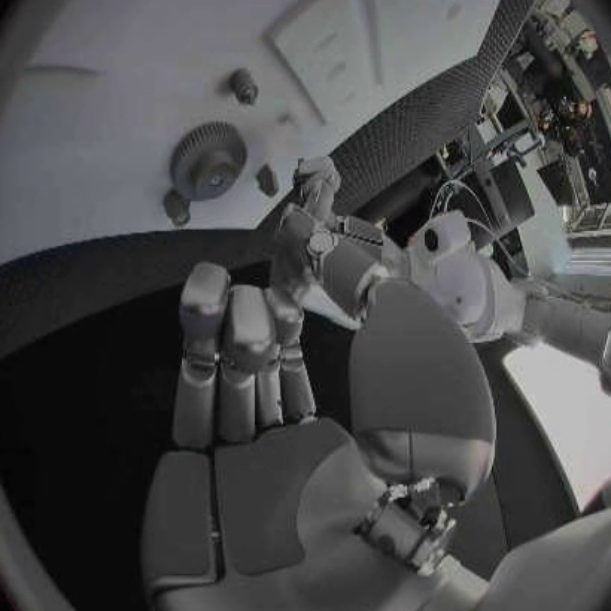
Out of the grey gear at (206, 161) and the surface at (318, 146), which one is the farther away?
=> The surface at (318, 146)
